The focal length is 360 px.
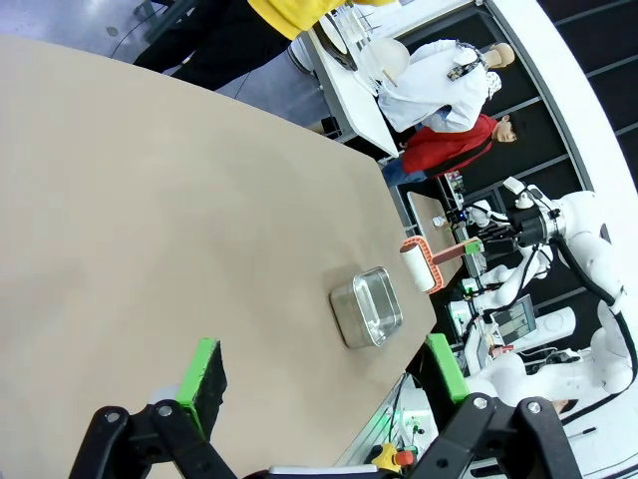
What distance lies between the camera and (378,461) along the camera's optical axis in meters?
0.739

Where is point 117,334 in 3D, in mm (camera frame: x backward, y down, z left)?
(-276, 78, 175)

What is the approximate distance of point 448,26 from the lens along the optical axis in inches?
141.21

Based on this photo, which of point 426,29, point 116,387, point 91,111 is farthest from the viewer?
point 426,29

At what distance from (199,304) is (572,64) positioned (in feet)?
14.346

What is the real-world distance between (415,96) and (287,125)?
1364mm

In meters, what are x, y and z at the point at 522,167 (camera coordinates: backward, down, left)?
(-3.559, -0.873, -2.301)

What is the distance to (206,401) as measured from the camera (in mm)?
118

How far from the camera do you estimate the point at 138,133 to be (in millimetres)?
370

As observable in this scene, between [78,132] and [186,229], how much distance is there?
0.164 m

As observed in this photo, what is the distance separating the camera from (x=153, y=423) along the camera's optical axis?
0.093 meters

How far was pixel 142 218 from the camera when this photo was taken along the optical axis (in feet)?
1.122

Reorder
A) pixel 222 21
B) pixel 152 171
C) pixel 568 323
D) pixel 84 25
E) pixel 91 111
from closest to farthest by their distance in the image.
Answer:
pixel 91 111 < pixel 152 171 < pixel 222 21 < pixel 84 25 < pixel 568 323

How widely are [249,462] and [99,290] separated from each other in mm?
235

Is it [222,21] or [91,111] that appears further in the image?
[222,21]

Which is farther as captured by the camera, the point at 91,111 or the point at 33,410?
the point at 91,111

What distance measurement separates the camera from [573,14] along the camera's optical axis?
2734mm

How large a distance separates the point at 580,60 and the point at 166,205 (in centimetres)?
440.0

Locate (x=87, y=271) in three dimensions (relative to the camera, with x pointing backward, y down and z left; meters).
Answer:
(-0.270, 0.023, 0.200)

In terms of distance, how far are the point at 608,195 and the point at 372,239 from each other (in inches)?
146.90

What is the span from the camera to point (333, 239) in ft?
2.306

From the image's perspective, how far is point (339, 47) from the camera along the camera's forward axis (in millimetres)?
1344

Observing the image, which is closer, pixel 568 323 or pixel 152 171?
pixel 152 171
